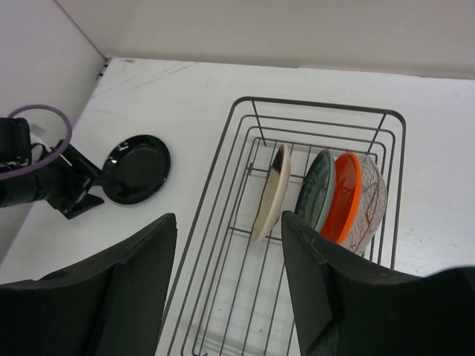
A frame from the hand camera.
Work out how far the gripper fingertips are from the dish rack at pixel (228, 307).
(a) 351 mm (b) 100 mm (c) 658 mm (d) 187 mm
(a) 351 mm

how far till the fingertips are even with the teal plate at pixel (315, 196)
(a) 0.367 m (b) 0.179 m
(b) 0.179 m

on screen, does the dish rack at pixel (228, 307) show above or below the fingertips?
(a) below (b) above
(a) below

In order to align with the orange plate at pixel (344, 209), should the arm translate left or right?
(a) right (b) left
(a) right

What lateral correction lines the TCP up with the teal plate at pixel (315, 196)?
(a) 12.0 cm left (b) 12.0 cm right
(b) 12.0 cm right

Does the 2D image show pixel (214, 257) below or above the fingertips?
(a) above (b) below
(b) below

